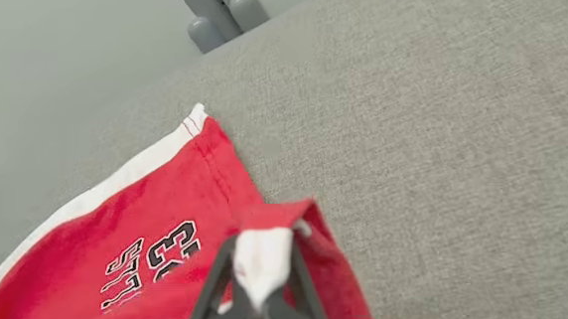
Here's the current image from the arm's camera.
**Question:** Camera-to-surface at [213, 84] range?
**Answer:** 347 mm

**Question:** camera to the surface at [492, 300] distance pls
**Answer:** 166 mm

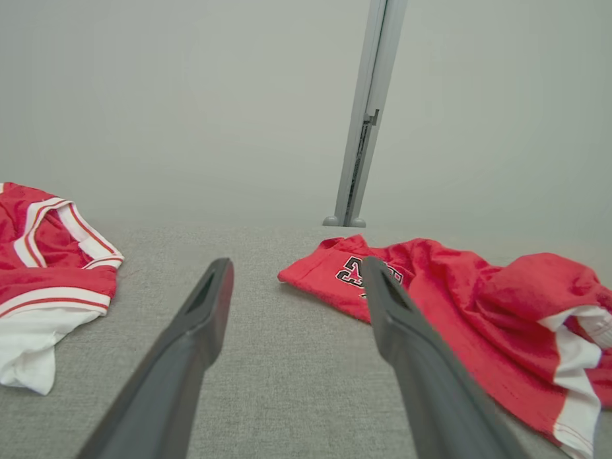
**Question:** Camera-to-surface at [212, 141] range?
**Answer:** 729 mm

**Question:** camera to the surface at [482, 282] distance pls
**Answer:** 289 mm

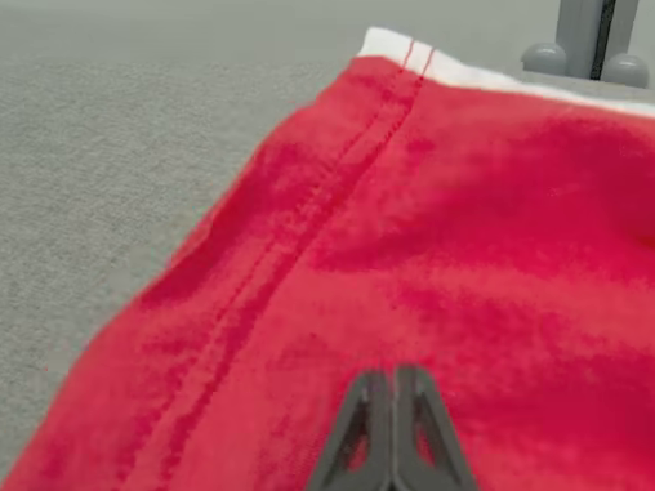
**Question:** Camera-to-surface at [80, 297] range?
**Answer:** 174 mm

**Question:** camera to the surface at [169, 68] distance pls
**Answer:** 301 mm

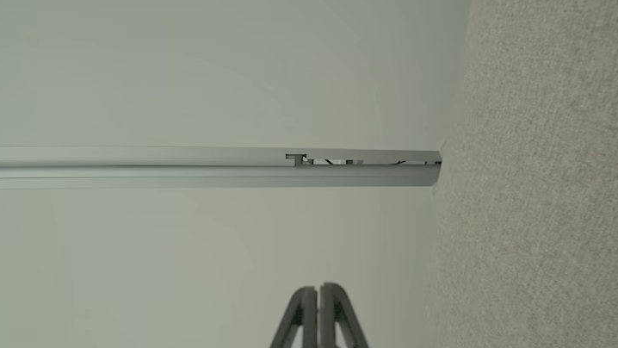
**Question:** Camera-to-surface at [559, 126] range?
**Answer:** 231 mm

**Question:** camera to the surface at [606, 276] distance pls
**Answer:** 175 mm

